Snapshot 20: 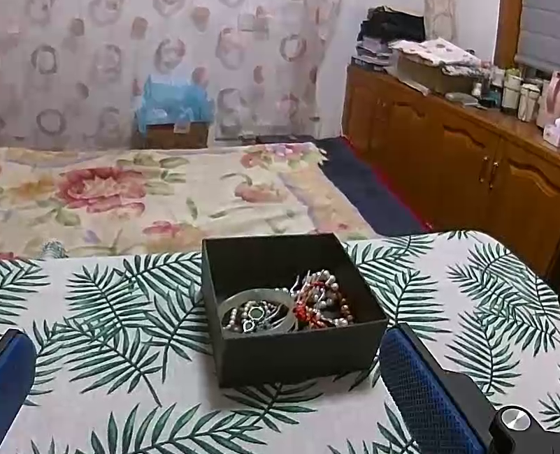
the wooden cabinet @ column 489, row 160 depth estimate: 1.48 metres.
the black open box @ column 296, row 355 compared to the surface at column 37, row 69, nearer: The black open box @ column 296, row 355.
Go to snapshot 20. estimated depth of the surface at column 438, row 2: 1.93 metres.
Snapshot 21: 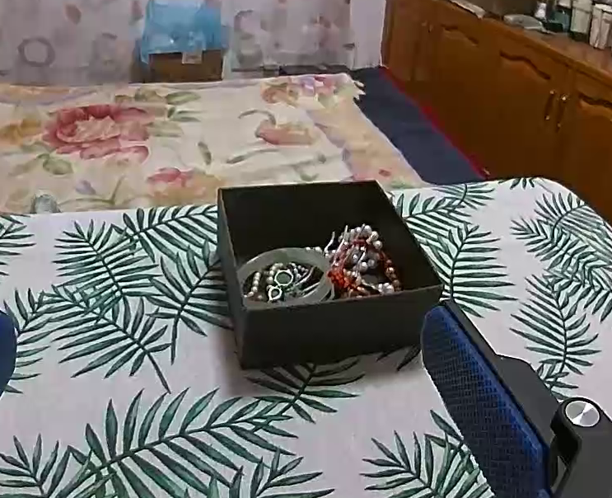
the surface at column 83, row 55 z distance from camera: 1.88 metres.
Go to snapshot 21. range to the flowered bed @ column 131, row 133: 1.15 metres.
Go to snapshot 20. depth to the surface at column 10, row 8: 1.54 metres.
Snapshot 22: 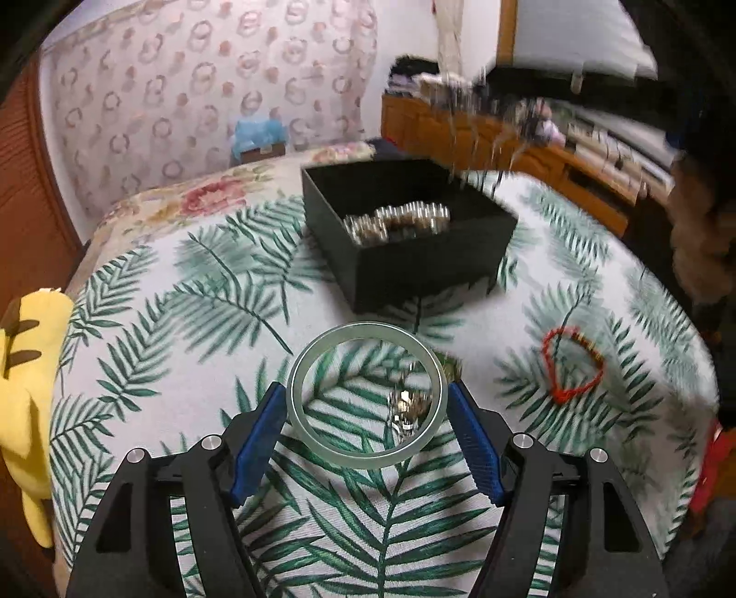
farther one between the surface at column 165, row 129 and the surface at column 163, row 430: The surface at column 165, row 129.
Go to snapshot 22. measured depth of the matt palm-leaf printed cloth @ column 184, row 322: 0.17 metres.
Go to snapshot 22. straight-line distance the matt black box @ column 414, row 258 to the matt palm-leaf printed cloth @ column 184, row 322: 0.16 metres.
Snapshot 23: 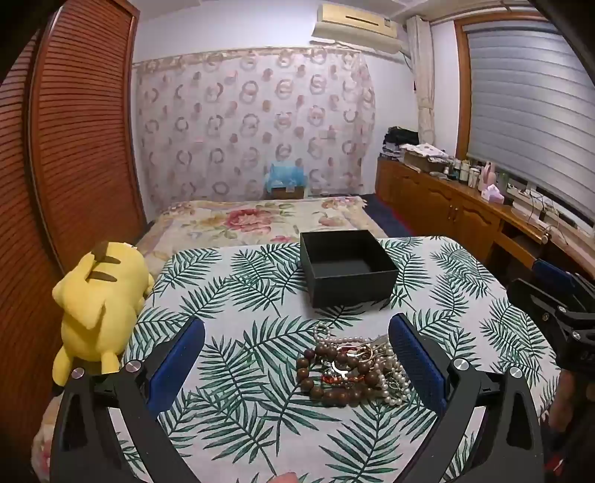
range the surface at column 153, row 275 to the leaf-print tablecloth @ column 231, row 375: 0.65 metres.
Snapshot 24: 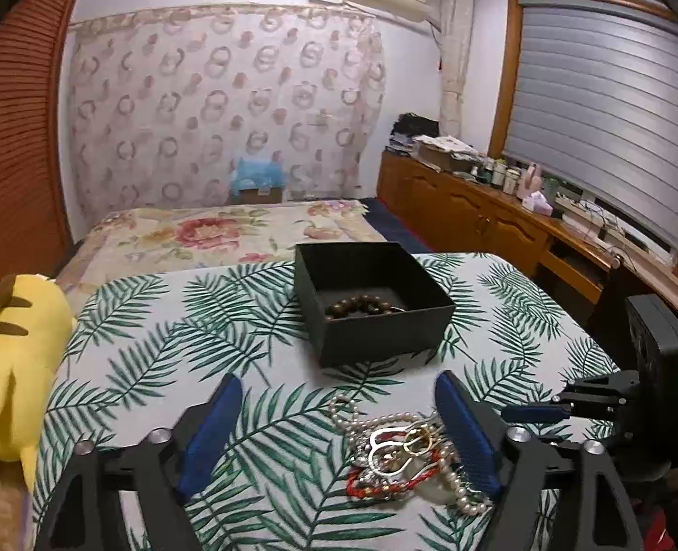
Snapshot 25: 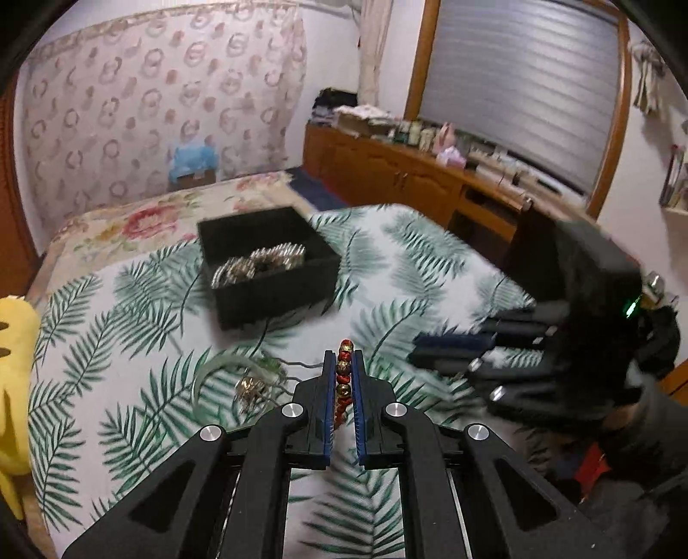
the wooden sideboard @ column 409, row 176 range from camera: 1.41 metres.
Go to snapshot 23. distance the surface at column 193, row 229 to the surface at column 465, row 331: 1.20 metres.
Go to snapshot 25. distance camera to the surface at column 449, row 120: 1.47 metres.
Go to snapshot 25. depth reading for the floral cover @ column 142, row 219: 0.88 metres.
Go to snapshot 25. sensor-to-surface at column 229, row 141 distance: 1.68 metres.
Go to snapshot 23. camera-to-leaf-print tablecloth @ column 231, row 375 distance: 0.23 metres.
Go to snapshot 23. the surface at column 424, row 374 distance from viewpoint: 0.07 metres.
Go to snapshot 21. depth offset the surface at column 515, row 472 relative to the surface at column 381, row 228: -0.32 metres.
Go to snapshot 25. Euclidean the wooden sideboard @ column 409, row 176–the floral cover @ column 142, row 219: 1.41 metres.
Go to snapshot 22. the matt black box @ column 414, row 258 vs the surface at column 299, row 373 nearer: The surface at column 299, row 373.
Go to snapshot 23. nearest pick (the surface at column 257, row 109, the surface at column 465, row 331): The surface at column 465, row 331.
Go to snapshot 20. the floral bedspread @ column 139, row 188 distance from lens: 1.20 metres.
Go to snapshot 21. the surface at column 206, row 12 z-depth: 1.93 metres.
